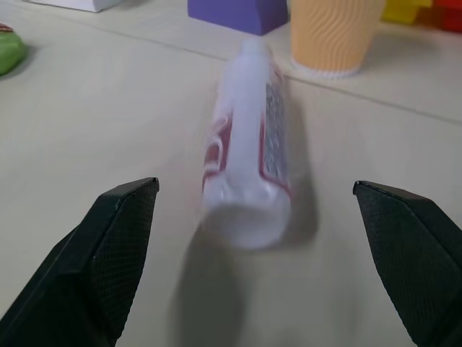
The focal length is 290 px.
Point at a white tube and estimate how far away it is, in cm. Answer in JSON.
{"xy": [250, 155], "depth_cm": 11.1}
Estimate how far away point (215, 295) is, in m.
0.10
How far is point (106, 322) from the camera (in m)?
0.06
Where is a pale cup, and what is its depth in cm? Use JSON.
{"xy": [333, 32], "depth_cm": 20.3}
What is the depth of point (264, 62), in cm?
16.5
